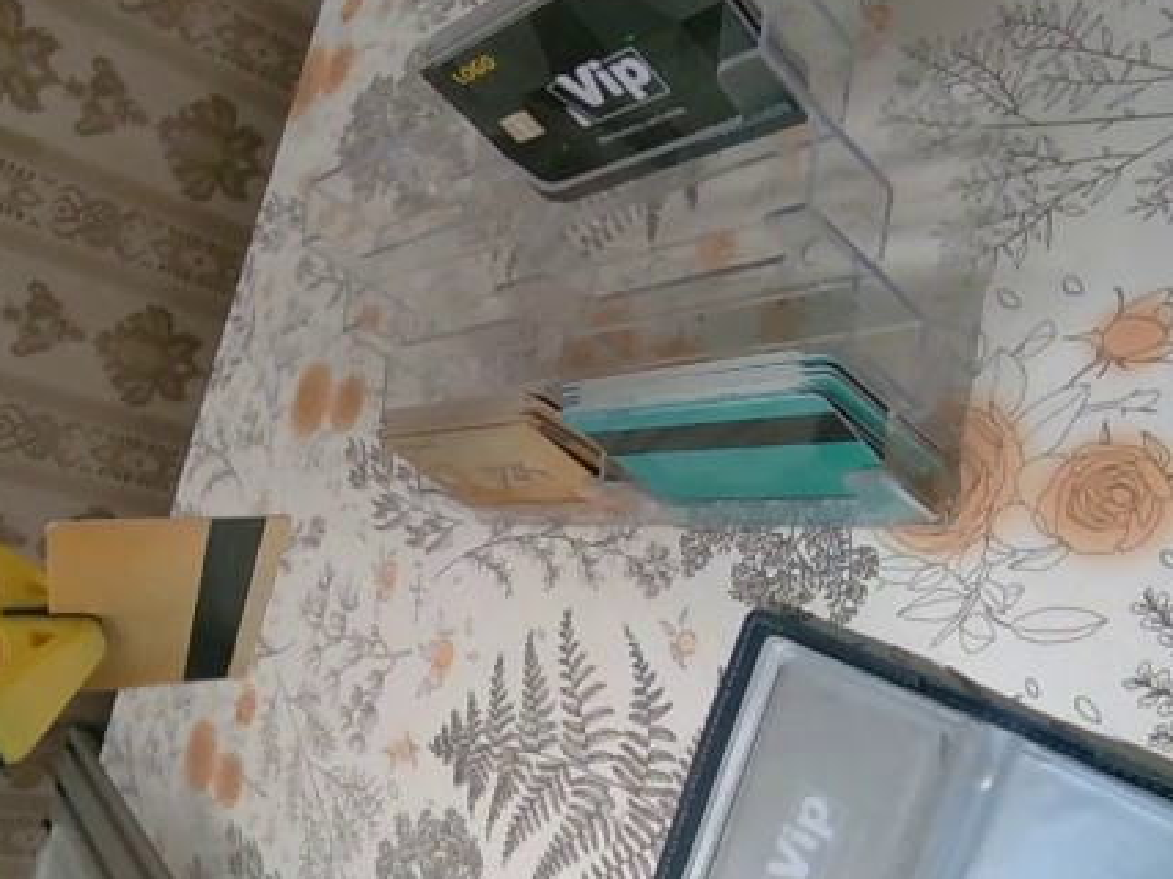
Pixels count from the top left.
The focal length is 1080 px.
The distance between the camera and the orange-tan card at (166, 638) comes out to 27.4 cm.
The orange-tan card at (166, 638) is roughly 5.2 cm across.
